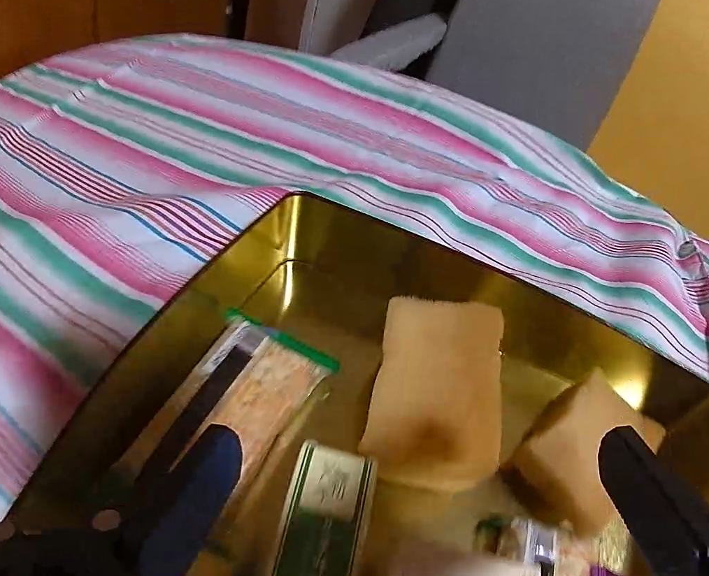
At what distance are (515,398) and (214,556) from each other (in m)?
0.17

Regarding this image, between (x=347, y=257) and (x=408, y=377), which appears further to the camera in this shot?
(x=347, y=257)

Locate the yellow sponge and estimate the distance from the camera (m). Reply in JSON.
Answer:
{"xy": [436, 393], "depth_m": 0.166}

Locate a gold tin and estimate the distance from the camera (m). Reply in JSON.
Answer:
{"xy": [282, 233], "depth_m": 0.230}

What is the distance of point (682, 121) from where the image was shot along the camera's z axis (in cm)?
63.7

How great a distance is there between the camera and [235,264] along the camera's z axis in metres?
0.20

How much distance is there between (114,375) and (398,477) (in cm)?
11.7

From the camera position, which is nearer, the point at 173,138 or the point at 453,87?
the point at 173,138

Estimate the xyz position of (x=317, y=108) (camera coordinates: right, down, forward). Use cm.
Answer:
(-3.9, -16.8, 37.8)

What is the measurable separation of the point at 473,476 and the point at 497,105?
0.83 meters

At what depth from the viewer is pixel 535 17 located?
0.68 metres

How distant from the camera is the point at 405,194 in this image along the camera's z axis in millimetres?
305

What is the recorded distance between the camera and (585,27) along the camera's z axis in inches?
25.42

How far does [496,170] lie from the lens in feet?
1.17

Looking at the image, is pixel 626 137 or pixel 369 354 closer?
pixel 369 354

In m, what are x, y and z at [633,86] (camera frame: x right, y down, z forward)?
(0.539, -0.415, 0.654)

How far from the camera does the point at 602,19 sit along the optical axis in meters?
0.62

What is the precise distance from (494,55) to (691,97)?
1.392 feet

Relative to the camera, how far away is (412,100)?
15.17 inches
